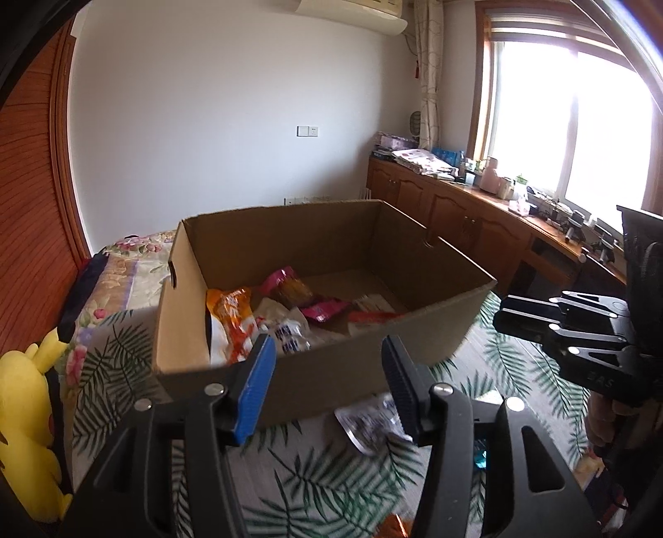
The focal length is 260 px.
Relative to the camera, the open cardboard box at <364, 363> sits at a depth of 18.7 centimetres.
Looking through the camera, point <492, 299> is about 40.3 centimetres away.
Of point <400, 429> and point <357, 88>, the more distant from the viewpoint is point <357, 88>.
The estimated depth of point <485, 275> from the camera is 23.6 centimetres.
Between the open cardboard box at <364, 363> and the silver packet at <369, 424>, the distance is 7.4 centimetres.
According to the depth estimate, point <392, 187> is 192.2 centimetres from the camera.
